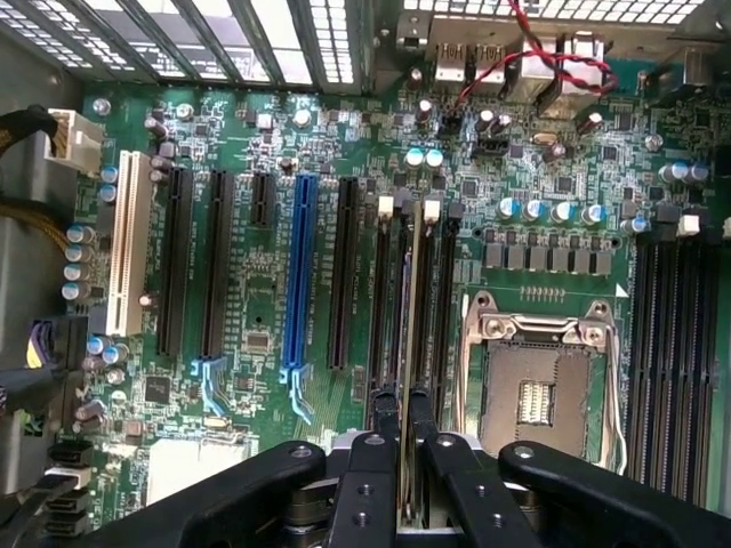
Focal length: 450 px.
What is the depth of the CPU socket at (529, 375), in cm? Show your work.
Actual size: about 6.5 cm
Opposite edges: (457, 370), (591, 380)
Size in pixels = sqrt((591 - 457)^2 + (380 - 370)^2) = 134 px
Distance from the camera = focal length * actual size / size in pixels = 450 * 6.5 / 134 = 21.8 cm
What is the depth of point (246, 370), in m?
0.217
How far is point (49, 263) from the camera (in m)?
0.211
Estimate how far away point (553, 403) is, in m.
0.212
